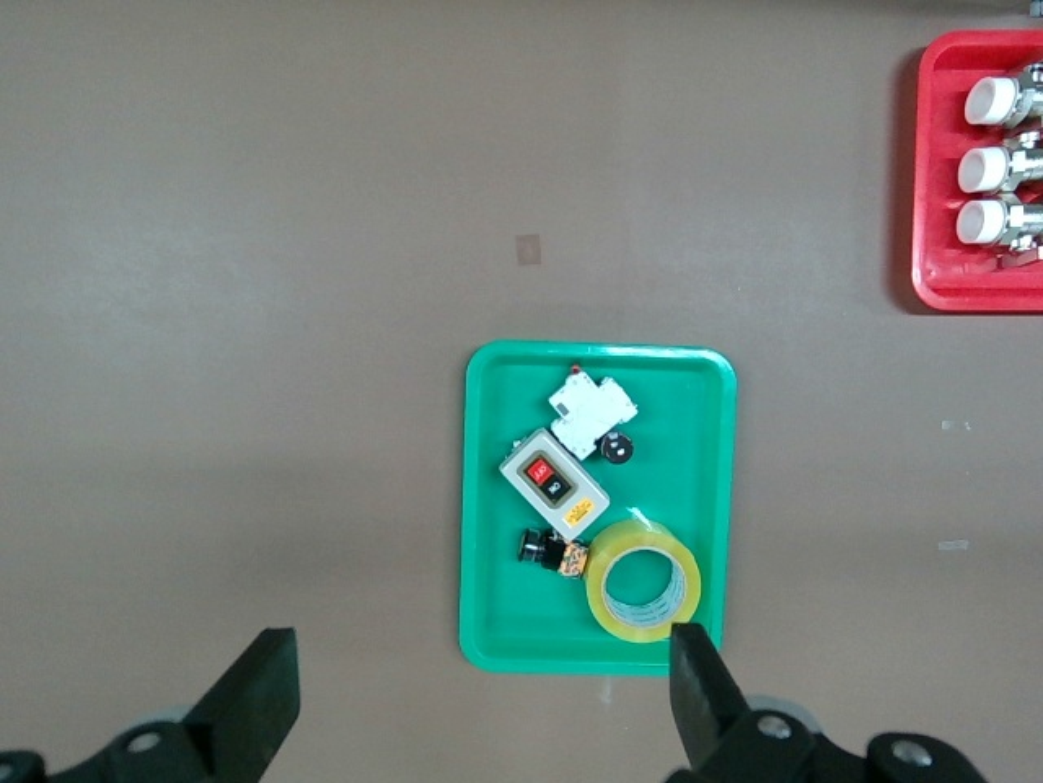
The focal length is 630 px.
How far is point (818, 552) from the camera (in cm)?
65.5
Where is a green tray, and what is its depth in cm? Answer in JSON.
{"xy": [527, 620], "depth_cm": 65.5}
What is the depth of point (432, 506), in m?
0.646
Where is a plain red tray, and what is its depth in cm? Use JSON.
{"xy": [957, 276], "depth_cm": 63.1}
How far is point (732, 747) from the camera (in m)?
0.100
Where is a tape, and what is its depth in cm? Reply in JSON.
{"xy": [628, 620], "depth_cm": 61.5}
